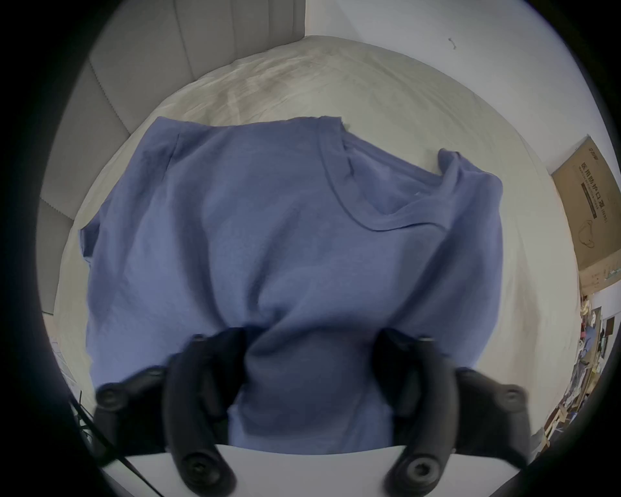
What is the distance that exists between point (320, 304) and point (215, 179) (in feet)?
0.488

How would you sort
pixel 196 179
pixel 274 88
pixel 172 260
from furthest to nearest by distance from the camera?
pixel 274 88
pixel 196 179
pixel 172 260

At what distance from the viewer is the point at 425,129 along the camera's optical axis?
0.162 meters

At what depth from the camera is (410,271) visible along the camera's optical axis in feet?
0.456

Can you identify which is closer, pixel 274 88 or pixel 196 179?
pixel 196 179

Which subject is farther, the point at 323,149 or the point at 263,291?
the point at 323,149

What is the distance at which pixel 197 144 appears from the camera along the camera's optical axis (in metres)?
0.174

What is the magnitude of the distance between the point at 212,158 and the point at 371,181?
0.165 metres

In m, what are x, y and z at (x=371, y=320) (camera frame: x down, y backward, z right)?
(0.055, -0.129, 0.046)

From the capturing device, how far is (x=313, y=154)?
0.168 m

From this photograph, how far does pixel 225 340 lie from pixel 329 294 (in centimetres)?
7.7

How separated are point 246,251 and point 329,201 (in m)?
0.079

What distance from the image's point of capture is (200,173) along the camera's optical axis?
15.5 centimetres

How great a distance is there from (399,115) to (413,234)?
149 millimetres

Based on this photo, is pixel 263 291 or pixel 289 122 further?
pixel 289 122

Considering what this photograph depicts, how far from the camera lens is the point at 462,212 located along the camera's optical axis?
0.159 metres

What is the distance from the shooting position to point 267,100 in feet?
0.530

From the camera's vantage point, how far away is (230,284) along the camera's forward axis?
133 millimetres

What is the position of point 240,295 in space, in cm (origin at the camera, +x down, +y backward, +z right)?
(3.5, -13.1, -5.4)

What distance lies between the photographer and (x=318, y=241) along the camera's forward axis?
5.53 inches

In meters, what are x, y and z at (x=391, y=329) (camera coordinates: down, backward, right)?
(0.060, -0.121, 0.061)

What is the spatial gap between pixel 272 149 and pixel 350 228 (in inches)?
4.46

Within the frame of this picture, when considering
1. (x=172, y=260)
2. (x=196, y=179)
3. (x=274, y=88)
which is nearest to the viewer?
(x=172, y=260)
